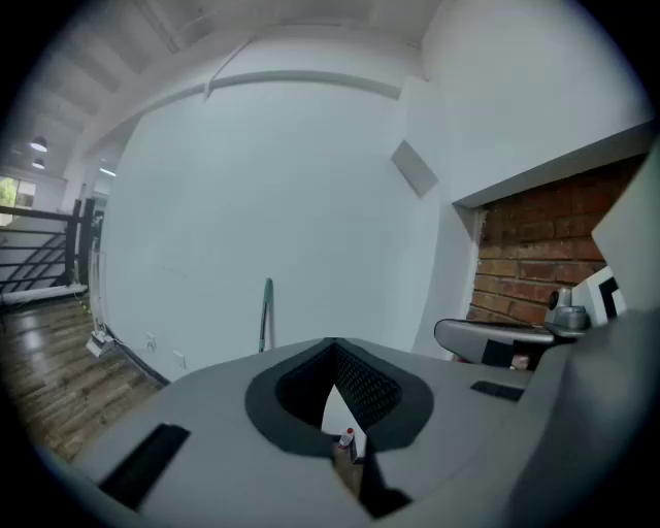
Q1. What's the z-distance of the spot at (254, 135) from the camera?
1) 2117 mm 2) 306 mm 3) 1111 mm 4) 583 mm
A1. 4)

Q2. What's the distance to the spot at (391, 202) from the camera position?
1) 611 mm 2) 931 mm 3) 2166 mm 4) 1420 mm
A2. 1)

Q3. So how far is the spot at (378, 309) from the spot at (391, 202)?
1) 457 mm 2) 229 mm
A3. 1)

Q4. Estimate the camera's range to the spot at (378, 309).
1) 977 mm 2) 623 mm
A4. 2)

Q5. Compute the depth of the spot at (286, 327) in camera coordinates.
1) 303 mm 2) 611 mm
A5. 2)

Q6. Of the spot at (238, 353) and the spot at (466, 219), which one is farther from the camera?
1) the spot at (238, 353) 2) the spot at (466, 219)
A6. 1)

